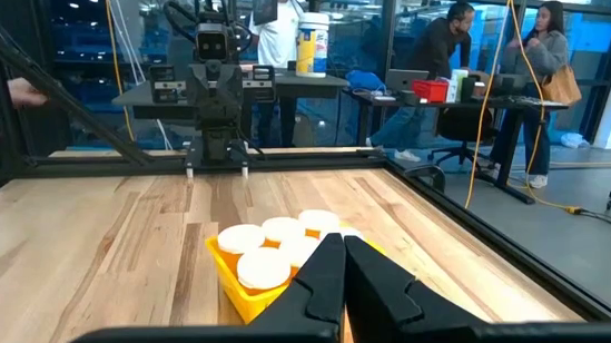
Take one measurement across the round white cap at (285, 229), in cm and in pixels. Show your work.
True size: about 4.2 cm
Endpoints: (263, 229), (304, 229)
Size in pixels = 304 - 263 = 41 px
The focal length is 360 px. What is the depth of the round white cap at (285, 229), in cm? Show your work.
Distance from the camera = focal length * true size / size in pixels = 360 * 4.2 / 41 = 36.9 cm
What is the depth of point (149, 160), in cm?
71.5
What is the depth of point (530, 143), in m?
3.067
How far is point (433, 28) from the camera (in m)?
2.766
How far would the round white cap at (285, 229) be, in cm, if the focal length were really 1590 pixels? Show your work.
Distance from the camera = focal length * true size / size in pixels = 1590 * 4.2 / 41 = 162.9 cm
